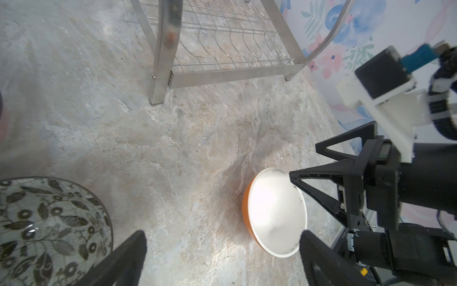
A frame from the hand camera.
How far away from the fingertips is the dish rack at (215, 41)? Answer in cm. Answer: I'd put it at 39.5 centimetres.
